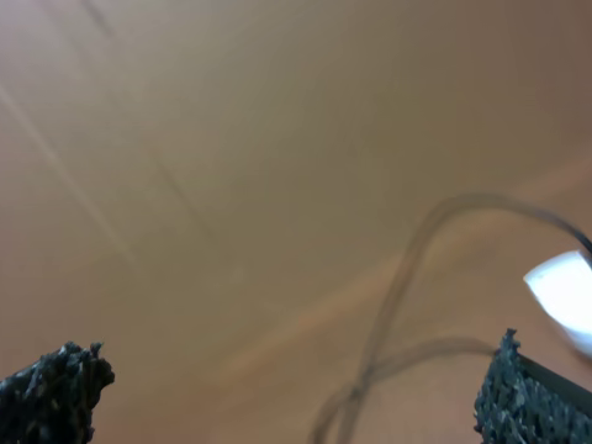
From where the camera stands, is the surface at (311,110) or the surface at (369,410) closer? Answer: The surface at (369,410)
From where the camera stands, is the surface at (540,267) or the surface at (500,100) closer? Answer: The surface at (540,267)
Taking depth into account, what's the distance between the surface at (311,110) and the surface at (424,110) in cm? Roughly is fine. Answer: 16 cm
the camera and the surface at (424,110) more than 39 cm apart? Answer: Yes
Quick one: depth of the surface at (52,49) in cm? Roughly is fine. Answer: 59 cm
